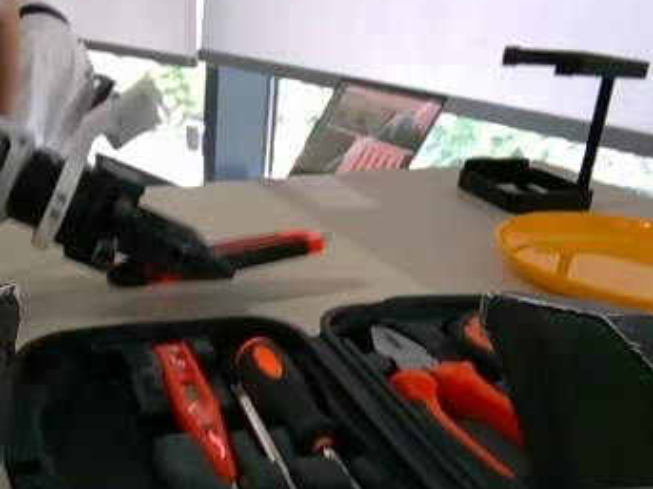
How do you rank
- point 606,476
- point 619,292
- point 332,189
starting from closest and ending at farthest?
point 606,476 → point 619,292 → point 332,189

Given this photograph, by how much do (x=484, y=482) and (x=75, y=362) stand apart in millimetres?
190

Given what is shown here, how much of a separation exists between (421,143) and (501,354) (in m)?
1.019

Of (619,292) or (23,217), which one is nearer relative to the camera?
(23,217)

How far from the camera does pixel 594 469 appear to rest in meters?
0.082

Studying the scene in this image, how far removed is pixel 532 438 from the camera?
3.79 inches

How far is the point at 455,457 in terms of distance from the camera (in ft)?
0.968

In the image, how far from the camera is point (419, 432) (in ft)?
1.013

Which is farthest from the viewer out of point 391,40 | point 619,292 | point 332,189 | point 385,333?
point 391,40

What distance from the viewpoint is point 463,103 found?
1.132 m

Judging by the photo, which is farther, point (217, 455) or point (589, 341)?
point (217, 455)

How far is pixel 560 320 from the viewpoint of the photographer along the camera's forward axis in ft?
0.300

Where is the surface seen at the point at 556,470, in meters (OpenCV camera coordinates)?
(0.026, 0.026, 0.089)

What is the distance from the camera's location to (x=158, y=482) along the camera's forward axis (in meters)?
0.278

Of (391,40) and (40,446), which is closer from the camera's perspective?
(40,446)

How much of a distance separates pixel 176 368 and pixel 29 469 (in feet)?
0.288

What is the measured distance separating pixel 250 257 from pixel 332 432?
210mm

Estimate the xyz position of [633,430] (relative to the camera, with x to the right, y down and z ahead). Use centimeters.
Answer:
(2.9, 1.8, 7.7)

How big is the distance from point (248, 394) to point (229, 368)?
3.3 cm

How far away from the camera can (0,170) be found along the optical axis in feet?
1.296

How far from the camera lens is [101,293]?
0.472 meters

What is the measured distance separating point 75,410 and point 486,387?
0.617ft

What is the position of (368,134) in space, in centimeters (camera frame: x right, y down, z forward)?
(6.0, -17.3, 122.1)
